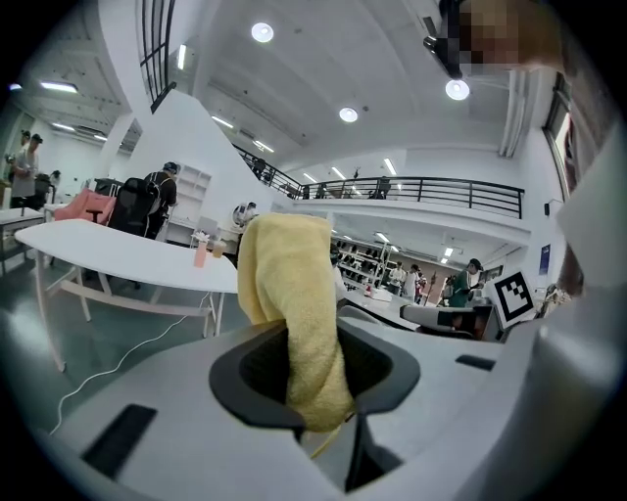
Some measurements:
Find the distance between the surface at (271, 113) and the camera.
About 4.73 meters.
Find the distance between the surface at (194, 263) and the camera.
About 0.62 meters.
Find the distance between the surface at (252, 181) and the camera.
About 3.71 meters.
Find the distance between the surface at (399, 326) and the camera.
About 0.85 meters.
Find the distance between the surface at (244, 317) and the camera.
About 1.50 meters.
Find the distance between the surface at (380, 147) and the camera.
About 4.42 meters.
